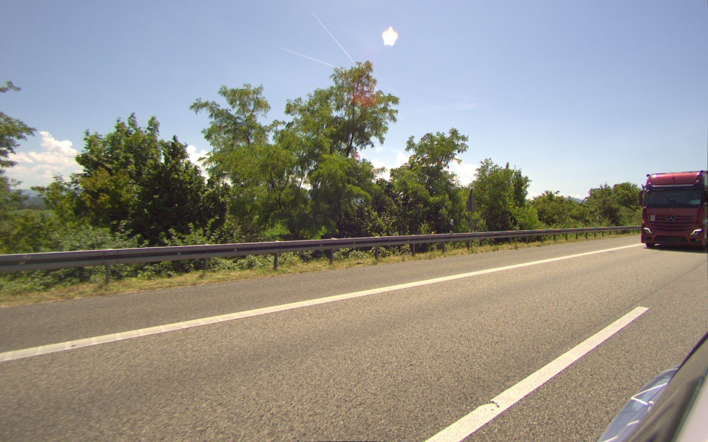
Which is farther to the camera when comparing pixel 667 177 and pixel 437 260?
pixel 667 177

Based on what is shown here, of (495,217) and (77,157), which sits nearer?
(77,157)

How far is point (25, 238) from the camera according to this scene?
9.50 meters

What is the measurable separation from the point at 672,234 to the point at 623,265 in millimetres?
10581

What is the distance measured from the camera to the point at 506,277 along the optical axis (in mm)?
8927

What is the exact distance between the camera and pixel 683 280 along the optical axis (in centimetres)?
865

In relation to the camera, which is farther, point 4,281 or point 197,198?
point 197,198

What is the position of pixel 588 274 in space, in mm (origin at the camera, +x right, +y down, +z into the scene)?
(6146, 1443, 9399)

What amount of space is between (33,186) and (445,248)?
603 inches

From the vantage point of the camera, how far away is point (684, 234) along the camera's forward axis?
18.2 m

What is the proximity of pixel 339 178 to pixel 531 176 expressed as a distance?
24.2 m

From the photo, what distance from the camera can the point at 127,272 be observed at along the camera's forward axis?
380 inches

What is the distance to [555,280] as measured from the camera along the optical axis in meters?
8.65

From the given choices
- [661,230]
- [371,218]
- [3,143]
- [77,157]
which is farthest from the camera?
[661,230]

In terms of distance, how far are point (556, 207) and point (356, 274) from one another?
3020 cm

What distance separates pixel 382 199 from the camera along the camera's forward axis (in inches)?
713

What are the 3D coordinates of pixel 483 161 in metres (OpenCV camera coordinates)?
(8.77, -3.48, 23.94)

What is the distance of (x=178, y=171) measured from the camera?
11.7 metres

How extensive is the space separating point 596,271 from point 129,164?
1433 centimetres

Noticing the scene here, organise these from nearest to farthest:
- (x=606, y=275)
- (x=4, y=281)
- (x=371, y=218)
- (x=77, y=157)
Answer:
(x=4, y=281) < (x=606, y=275) < (x=77, y=157) < (x=371, y=218)

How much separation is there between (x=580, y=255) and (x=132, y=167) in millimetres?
17618

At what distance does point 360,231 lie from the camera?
52.0 ft

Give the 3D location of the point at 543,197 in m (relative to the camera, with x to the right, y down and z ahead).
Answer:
(19.91, -1.84, 37.55)
